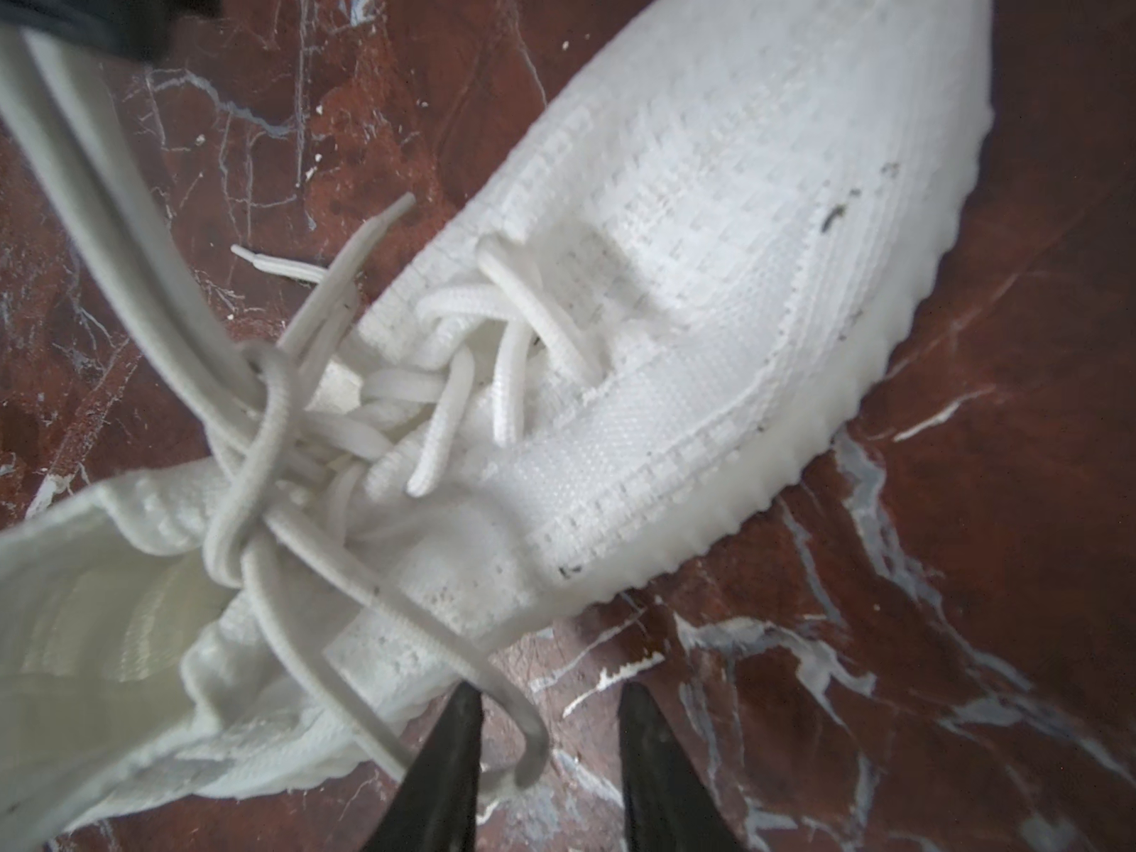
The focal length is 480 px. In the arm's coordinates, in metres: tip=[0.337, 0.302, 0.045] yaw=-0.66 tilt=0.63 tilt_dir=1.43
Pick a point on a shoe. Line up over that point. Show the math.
Shoe: at (682, 270)
Spot straight below the gripper: (584, 643)
Error right in the image ~ 0.029 m
Error up in the image ~ 0.080 m
Image right, in the arm's axes = (cos(yaw), sin(yaw)) = (cos(-0.66), sin(-0.66)) = (0.790, -0.613)
Image up, in the arm's axes = (-sin(yaw), cos(yaw)) = (0.613, 0.790)
Move = error right * image right + error up * image up = 0.029 * (0.790, -0.613) + 0.080 * (0.613, 0.790) = (0.072, 0.045) m
Goal = tip + move = (0.337, 0.302) + (0.072, 0.045) = (0.409, 0.347) m
Distance to move = sqrt(0.072**2 + 0.045**2) = 0.085 m
Lined up to begin with (within 0.02 m)? 0.085 >= 0.02, so no
